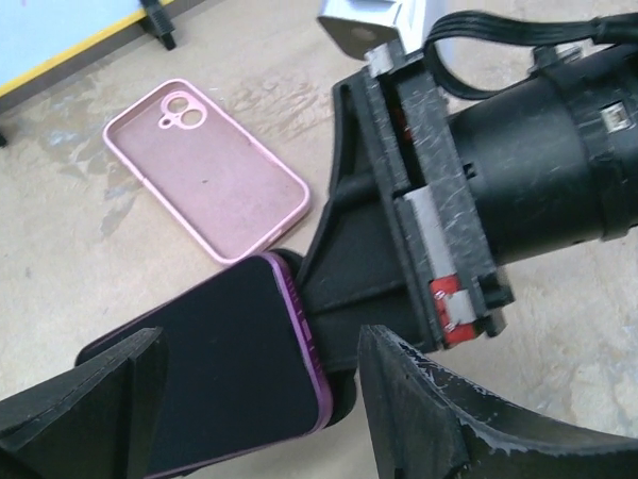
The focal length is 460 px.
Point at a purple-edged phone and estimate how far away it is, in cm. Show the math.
Location: (249, 396)
Endpoints: (174, 300), (255, 449)
Size in the image = sqrt((255 - 174)^2 + (449 - 300)^2) = 170 px
True size ≈ 6.8 cm
Depth = focal length * true size / size in the image = 460 * 6.8 / 170 = 18.4 cm
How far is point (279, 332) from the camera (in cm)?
16.7
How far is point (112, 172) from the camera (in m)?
0.320
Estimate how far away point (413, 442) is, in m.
0.100
